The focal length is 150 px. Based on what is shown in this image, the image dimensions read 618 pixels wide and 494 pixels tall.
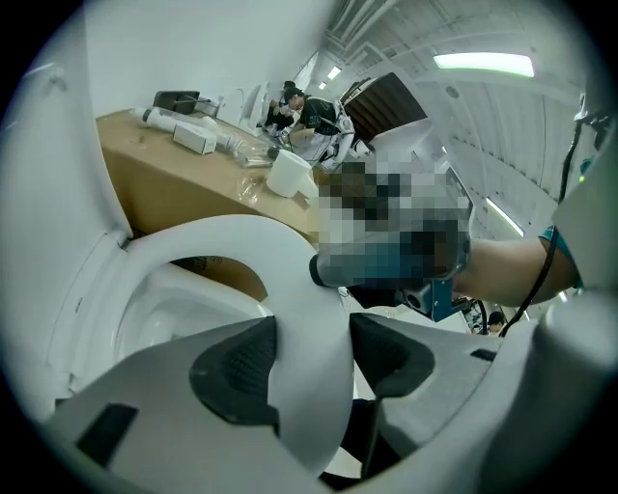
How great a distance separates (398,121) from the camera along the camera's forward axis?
2687mm

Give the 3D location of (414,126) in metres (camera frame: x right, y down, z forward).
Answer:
(2.508, -2.902, 2.505)

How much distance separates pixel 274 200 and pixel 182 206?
0.22m

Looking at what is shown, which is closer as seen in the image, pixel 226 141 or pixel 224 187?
pixel 224 187

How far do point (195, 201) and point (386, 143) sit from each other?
14.357 feet

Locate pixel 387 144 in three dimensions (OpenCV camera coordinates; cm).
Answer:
(193.2, -258.6, 301.5)

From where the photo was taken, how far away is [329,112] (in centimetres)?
119.4

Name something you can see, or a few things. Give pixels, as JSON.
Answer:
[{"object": "white oval plastic toilet seat", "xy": [281, 246]}]

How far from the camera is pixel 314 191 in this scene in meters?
0.42

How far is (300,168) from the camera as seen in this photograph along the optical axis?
13.96 inches

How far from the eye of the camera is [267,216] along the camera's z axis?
0.29 meters

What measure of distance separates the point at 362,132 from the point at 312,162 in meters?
3.06

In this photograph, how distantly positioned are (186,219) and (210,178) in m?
0.10

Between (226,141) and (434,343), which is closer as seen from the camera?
(434,343)

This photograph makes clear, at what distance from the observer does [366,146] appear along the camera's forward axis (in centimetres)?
313.3

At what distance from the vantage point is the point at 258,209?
0.29 metres

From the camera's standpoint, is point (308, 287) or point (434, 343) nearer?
point (434, 343)

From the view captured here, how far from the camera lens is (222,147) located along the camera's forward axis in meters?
0.37
